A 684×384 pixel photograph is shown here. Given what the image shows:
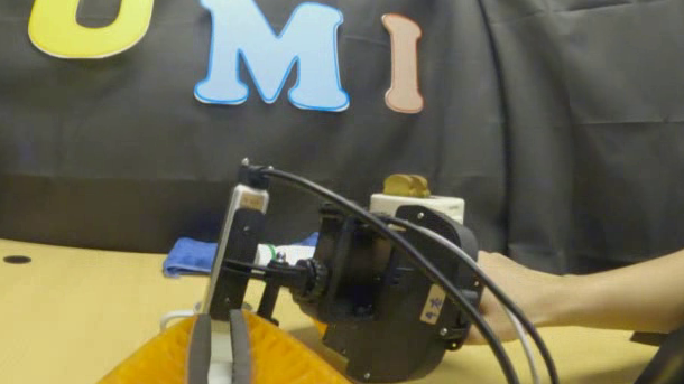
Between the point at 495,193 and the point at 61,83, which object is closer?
the point at 61,83

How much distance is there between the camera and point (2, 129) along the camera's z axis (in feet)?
1.620

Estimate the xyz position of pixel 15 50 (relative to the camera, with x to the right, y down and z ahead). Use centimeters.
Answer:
(-68.9, -35.9, 48.0)

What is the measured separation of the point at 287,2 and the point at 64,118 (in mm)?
624

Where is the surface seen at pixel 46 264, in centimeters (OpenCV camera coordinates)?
(-52.2, 17.3, 48.1)

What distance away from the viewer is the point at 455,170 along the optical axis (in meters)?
1.025

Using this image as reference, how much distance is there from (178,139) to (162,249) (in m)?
0.281

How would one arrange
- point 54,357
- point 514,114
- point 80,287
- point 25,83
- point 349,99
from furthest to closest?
point 514,114
point 349,99
point 25,83
point 80,287
point 54,357

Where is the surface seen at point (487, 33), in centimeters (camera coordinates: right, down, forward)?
(55.9, -57.7, 106.8)

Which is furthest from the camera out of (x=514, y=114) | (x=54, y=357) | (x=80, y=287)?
(x=514, y=114)

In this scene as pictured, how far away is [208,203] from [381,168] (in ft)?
1.458

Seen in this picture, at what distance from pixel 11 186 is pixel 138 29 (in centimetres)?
50.4

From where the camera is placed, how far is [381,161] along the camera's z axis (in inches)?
36.20

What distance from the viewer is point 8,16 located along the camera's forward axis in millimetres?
452

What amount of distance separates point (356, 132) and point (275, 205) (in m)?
0.283

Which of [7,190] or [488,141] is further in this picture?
[488,141]

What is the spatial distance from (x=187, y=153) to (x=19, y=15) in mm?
579

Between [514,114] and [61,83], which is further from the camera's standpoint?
[514,114]

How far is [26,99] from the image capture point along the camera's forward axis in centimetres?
51.4

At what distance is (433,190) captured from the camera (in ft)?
3.309

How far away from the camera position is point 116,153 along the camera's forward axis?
0.629 metres

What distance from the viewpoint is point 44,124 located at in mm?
544

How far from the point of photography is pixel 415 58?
3.134ft
